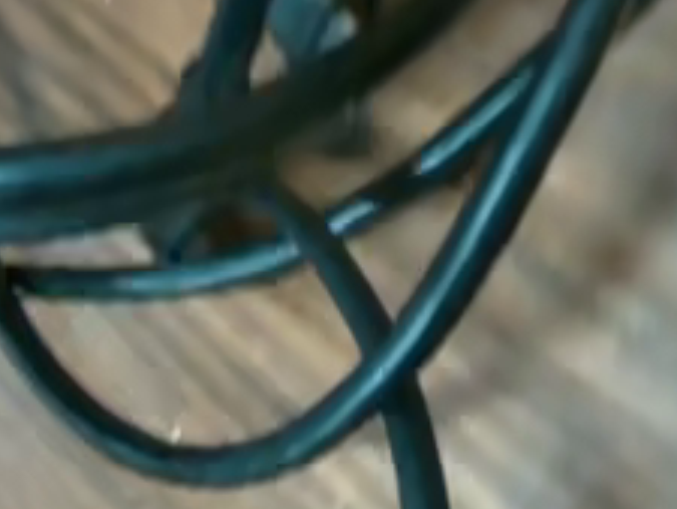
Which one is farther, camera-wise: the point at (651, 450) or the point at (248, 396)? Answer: The point at (248, 396)
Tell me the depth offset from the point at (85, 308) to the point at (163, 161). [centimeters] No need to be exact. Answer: -7 cm
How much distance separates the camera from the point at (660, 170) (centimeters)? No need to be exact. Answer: 9 cm
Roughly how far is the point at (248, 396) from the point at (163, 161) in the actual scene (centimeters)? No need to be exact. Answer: 5 cm
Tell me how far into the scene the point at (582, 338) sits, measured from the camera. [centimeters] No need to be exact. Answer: 10 cm
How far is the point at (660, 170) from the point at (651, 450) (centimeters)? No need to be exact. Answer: 3 cm
